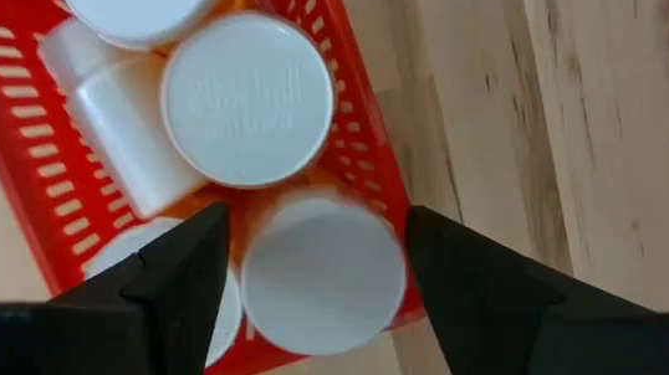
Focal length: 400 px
Q1. Is the capped bottle's width under 1 in? Format: JSON
A1. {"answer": false}

Q2. What is the depth value of the capped bottle in inches? Format: JSON
A2. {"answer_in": 4.3}

